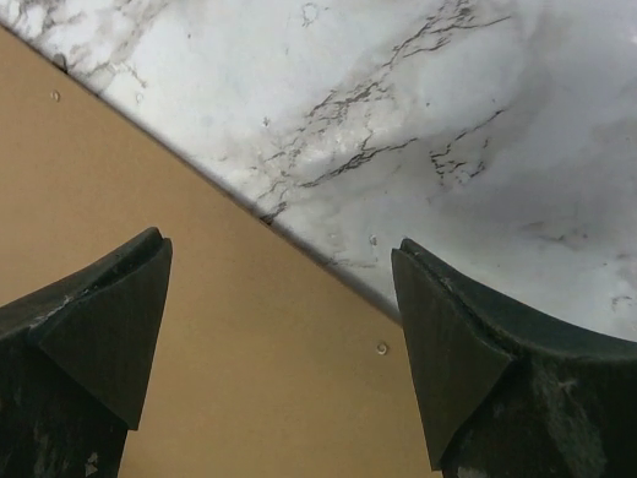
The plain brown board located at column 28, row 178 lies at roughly 0.259 m from the camera.
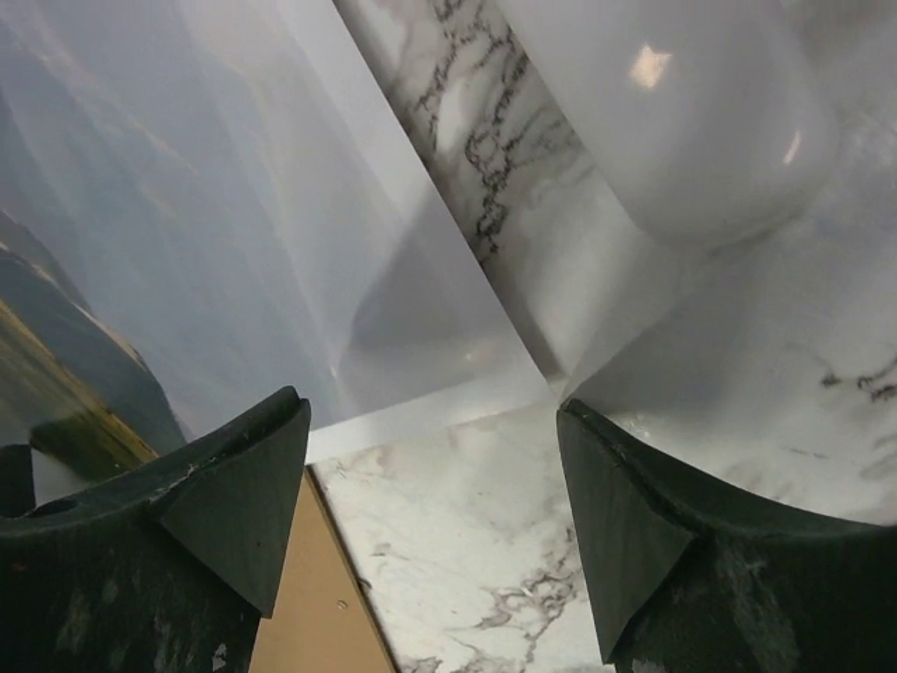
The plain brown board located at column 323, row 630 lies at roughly 0.267 m from the camera.
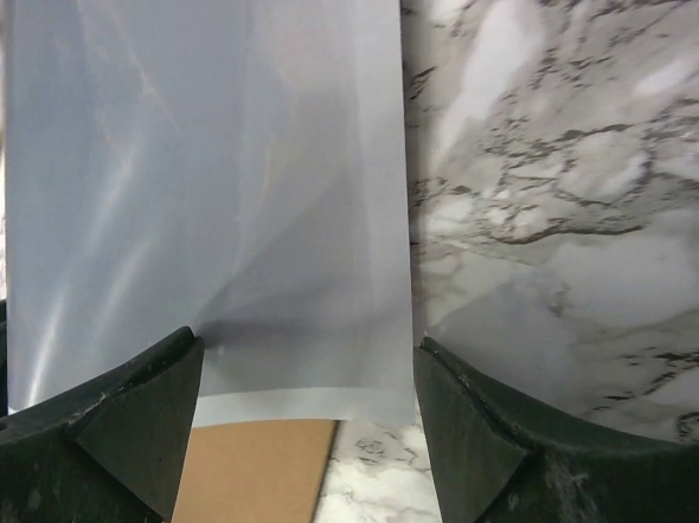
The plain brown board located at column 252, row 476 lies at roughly 0.244 m from the camera.
